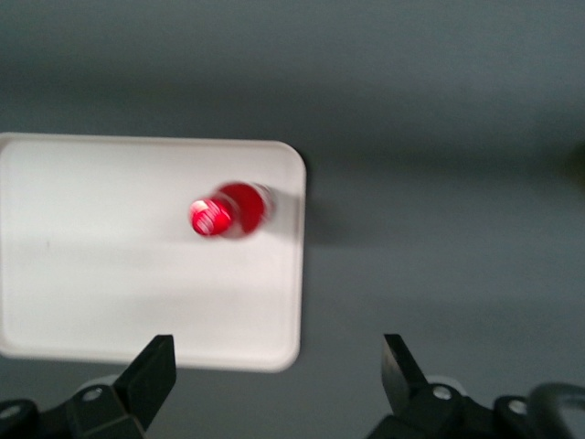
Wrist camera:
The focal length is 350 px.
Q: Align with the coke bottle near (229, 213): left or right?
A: Left, as far as I can tell.
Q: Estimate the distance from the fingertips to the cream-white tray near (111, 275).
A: 13.3in in a straight line.
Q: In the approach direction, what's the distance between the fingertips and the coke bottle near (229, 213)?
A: That'd be 3.5in.
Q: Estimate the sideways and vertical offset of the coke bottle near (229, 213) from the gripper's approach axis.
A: Move 1.4in to the left and 1.8in up.
